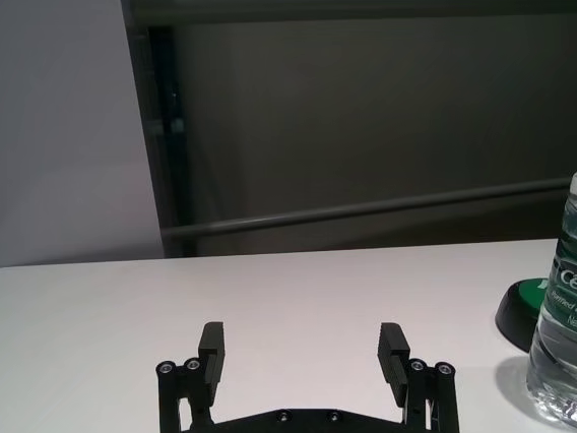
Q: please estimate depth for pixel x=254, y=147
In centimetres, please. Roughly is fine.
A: 56 cm.
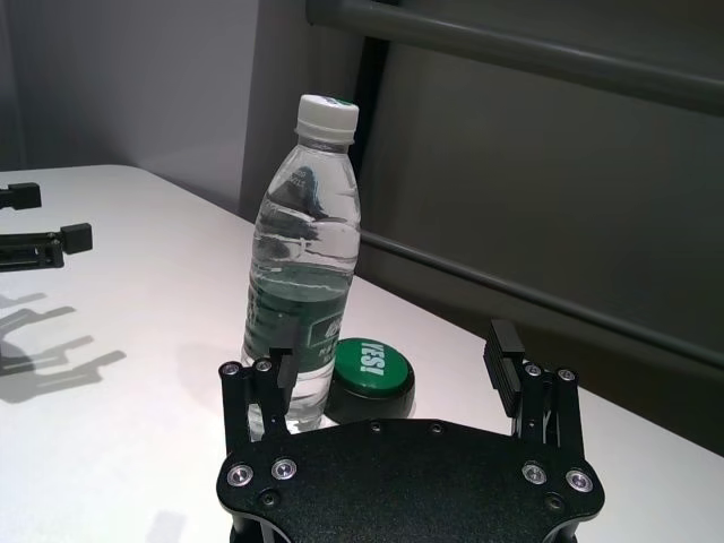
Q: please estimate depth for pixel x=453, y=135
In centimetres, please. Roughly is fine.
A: 72 cm.
